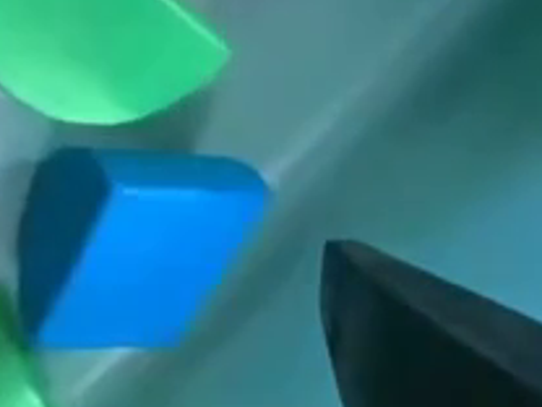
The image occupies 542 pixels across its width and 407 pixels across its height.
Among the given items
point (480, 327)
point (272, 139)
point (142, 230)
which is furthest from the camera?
point (272, 139)

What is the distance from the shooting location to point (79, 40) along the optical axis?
0.10 meters

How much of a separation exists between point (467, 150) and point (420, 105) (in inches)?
0.51

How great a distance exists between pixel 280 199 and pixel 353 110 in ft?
0.07

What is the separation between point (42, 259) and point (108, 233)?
17mm

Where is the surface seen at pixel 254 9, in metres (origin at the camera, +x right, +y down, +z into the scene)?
(-0.003, -0.033, 0.147)

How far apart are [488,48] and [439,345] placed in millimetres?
95

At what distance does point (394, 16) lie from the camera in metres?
0.16

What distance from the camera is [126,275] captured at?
0.14 m

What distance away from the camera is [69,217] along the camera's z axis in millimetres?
136

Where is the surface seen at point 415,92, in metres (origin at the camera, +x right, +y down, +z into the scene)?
(0.026, -0.021, 0.171)

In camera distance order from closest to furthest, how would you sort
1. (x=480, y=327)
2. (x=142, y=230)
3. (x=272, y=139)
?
1. (x=480, y=327)
2. (x=142, y=230)
3. (x=272, y=139)

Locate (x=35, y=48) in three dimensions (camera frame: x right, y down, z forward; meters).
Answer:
(-0.028, -0.019, 0.098)

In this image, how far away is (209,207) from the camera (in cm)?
13.9

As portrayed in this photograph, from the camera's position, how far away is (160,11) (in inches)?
4.14

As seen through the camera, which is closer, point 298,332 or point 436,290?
point 436,290

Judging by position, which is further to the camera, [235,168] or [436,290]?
[235,168]

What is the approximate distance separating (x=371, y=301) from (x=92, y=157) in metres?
0.06

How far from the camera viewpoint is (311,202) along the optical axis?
17.5 cm

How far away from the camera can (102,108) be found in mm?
108

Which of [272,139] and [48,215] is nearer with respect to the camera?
[48,215]

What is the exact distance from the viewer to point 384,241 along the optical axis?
166 mm
